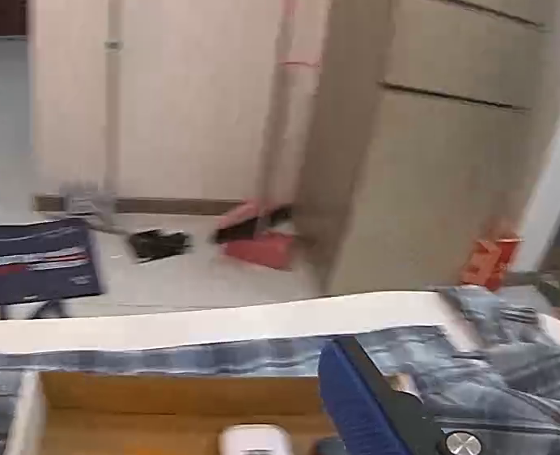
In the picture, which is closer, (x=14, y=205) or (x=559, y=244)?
(x=14, y=205)

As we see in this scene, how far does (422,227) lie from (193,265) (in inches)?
28.99

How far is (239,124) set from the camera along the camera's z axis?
5.465ft

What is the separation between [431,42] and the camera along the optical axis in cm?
115.8

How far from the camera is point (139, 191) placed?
1.72 metres

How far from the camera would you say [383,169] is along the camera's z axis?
1.34 m

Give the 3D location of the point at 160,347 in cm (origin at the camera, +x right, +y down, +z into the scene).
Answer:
(-8.6, 9.0, 35.6)

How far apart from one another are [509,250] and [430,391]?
1.48 m

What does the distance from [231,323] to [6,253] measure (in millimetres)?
1319

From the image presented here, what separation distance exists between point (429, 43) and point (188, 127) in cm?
84.9

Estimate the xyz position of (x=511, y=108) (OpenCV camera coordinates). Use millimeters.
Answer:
(700, -328, 1323)

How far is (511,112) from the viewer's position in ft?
4.37

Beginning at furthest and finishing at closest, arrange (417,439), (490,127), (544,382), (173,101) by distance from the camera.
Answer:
(173,101)
(490,127)
(544,382)
(417,439)

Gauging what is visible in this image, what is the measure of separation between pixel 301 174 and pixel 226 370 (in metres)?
1.47

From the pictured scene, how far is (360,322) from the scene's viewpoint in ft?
1.41

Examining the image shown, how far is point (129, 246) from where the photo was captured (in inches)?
62.85

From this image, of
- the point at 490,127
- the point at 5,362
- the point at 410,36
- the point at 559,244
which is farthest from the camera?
the point at 559,244

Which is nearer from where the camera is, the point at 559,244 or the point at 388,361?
the point at 388,361

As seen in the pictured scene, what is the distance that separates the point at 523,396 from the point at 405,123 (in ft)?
3.34

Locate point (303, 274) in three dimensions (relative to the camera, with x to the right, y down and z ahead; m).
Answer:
(0.083, 0.158, 1.676)

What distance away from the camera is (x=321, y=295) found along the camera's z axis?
159.5 cm

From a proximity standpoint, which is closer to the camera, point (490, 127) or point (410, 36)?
point (410, 36)

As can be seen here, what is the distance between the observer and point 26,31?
11.576 ft
